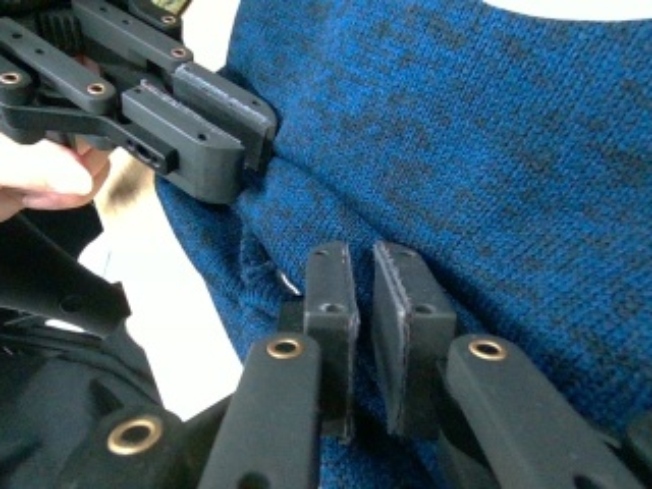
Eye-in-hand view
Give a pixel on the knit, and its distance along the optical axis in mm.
(538,172), 111 millimeters
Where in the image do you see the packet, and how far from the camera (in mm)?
packet not found
